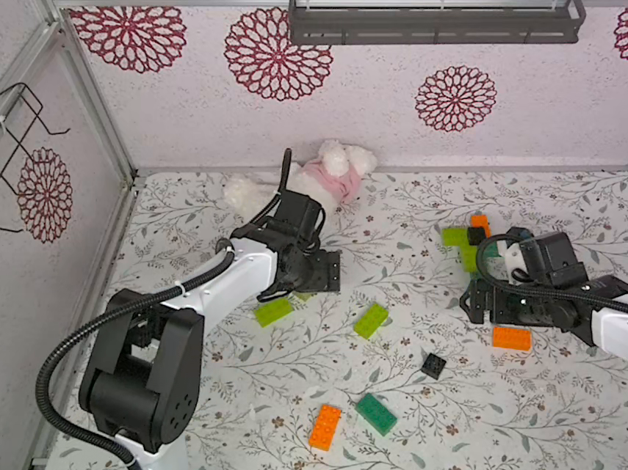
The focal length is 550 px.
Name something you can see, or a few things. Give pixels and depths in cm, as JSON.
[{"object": "orange lego brick", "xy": [322, 432], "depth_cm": 85.6}, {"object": "black lego block", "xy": [433, 366], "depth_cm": 92.2}, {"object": "dark green lego brick", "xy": [374, 412], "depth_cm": 87.7}]
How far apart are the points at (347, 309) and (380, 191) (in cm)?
30.6
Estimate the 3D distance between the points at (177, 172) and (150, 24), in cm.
34.6
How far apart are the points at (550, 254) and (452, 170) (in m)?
0.583
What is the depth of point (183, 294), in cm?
54.0
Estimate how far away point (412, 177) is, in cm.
123.3
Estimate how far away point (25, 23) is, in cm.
91.4
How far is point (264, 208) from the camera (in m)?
0.779
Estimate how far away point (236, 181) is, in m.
1.105
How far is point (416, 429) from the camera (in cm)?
87.2
